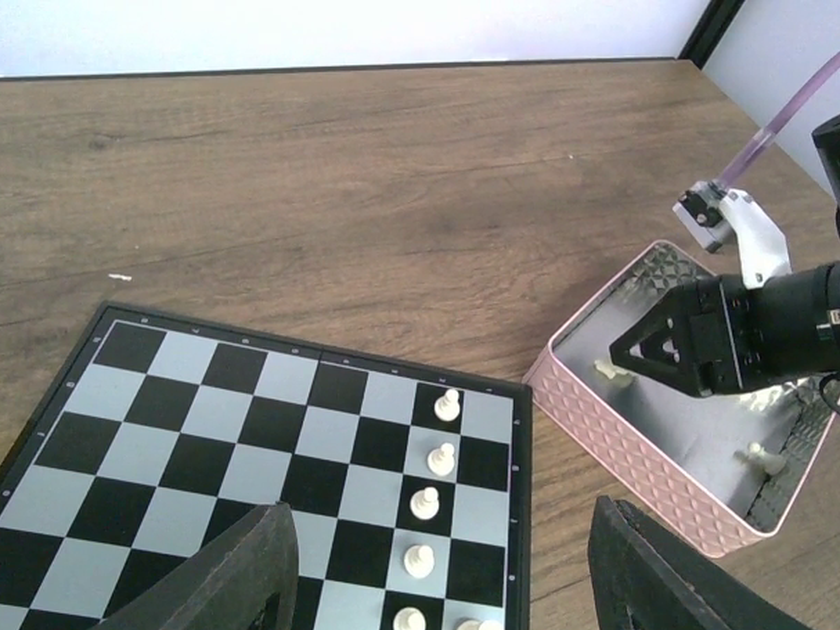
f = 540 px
**Question:** What left-right shift would put the TCP in line with the black-and-pale checked board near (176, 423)? I need it in metres. Digits only. Use signs: + is right.
**Answer:** -0.151

**Question:** Could you tell me how far to the left or right the white pawn near (446, 407) is from the fingers? I need it in metres. Digits only. Use signs: + is right.
**Answer:** +0.002

**Question:** depth from camera for the white pawn near (446, 407)
I need it in metres. Digits only.
**Answer:** 0.336

**Question:** Along the gripper's pointing direction, how far is the fingertip plane from the black-and-pale checked board? I need it in metres. Digits only.
**Answer:** 0.184

